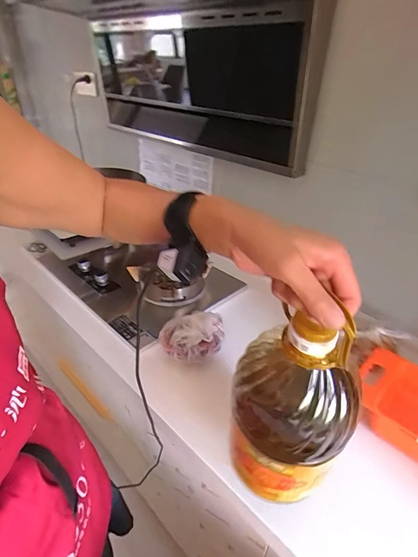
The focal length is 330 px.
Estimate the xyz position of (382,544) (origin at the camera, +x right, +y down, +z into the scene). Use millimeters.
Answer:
(261, 401, 505)

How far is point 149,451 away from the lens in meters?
0.92

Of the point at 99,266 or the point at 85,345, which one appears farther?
the point at 99,266

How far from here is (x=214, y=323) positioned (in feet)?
2.61

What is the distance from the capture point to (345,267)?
0.927ft

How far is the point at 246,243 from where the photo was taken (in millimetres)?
296

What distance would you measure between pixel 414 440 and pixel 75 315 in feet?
2.76

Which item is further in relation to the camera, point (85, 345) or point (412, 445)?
point (85, 345)

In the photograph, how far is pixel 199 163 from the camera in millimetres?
1127

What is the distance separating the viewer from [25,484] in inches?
14.47

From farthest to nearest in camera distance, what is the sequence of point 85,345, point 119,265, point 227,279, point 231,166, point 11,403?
1. point 119,265
2. point 227,279
3. point 231,166
4. point 85,345
5. point 11,403

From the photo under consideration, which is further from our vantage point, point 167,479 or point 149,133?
point 149,133

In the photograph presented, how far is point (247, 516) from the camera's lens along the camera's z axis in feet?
1.86

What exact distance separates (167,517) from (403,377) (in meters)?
0.81

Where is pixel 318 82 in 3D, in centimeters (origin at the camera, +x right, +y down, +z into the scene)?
(23.7, -42.6, 72.8)

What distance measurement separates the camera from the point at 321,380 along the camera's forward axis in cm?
38.1

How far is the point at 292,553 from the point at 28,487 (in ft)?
1.32

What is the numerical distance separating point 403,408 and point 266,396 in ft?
1.77

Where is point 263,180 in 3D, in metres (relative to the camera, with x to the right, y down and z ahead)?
(0.162, -0.291, 0.993)

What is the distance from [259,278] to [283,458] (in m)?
0.70

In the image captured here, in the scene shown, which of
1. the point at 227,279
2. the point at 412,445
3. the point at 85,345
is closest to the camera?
the point at 412,445

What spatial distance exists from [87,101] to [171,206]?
1.39 m

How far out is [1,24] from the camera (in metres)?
1.71
